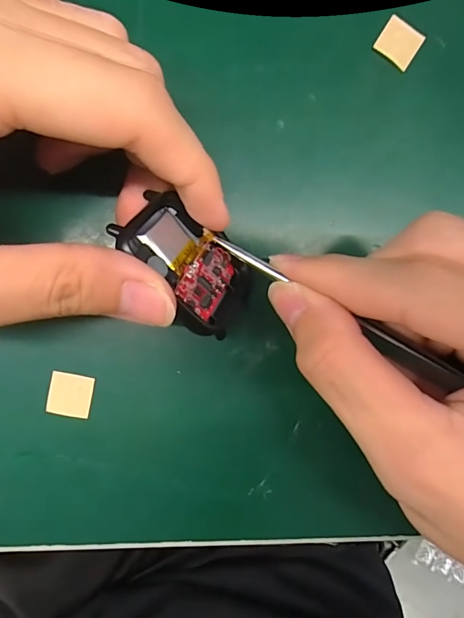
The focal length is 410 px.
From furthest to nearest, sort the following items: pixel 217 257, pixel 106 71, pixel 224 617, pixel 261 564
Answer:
pixel 261 564 → pixel 224 617 → pixel 217 257 → pixel 106 71

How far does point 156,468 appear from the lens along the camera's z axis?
6.07 inches

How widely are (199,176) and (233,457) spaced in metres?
0.104

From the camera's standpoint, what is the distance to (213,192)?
0.127 m

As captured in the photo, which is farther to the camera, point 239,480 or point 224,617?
point 224,617

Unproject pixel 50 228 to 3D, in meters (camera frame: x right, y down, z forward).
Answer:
(-0.066, -0.029, 0.149)

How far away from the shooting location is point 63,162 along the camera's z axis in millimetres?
136

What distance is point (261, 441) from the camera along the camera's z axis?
159 mm

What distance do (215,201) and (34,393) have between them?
0.311 feet

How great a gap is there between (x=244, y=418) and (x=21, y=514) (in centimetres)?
8.9

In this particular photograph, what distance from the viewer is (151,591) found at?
1.012 ft

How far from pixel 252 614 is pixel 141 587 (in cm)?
8.5

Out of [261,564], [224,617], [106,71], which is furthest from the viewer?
[261,564]

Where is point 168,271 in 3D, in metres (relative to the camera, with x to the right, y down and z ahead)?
(-0.020, -0.012, 0.127)

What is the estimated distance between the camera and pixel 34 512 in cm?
15.2

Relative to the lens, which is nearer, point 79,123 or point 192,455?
point 79,123

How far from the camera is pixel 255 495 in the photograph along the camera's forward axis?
15.9cm

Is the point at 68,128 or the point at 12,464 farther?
the point at 12,464

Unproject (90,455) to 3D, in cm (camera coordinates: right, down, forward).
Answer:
(-5.2, 5.4, 15.1)

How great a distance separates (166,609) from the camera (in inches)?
11.76

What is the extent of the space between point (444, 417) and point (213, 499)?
0.092 metres

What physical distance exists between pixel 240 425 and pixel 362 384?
6.2cm

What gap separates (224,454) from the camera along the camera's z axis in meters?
0.159
